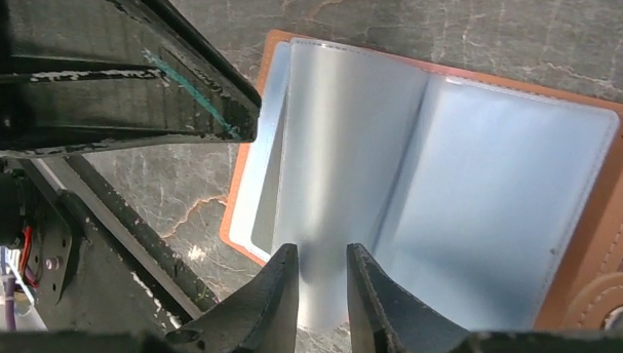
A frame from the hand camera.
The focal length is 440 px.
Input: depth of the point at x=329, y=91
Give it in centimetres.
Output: 14.0 centimetres
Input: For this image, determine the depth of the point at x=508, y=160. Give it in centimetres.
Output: 13.1 centimetres
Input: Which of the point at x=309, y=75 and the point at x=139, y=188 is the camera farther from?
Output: the point at x=139, y=188
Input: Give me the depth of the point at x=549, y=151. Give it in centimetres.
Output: 12.2 centimetres
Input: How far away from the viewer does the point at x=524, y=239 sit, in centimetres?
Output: 12.7 centimetres
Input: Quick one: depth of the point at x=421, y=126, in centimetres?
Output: 15.3 centimetres
